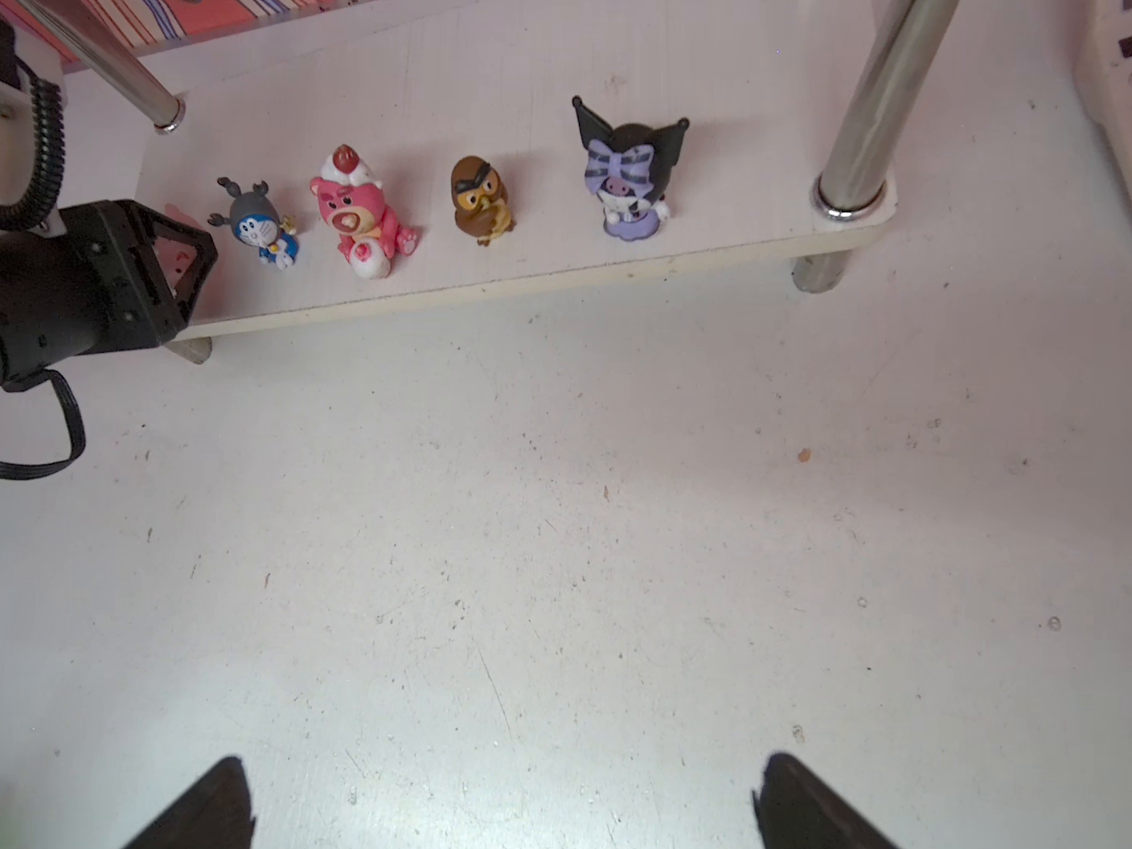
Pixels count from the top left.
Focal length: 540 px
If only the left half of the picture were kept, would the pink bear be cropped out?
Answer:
no
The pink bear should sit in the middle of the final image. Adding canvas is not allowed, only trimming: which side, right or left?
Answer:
right
